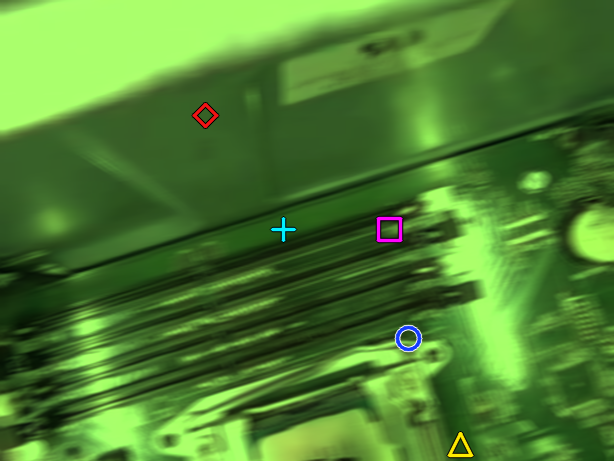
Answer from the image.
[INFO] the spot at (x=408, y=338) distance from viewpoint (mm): 181
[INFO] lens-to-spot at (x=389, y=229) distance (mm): 181
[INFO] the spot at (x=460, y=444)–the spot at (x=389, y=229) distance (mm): 78
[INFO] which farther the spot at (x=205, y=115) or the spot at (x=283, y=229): spot at (x=283, y=229)
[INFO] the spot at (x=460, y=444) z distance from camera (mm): 179
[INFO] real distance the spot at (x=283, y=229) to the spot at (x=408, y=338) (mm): 57
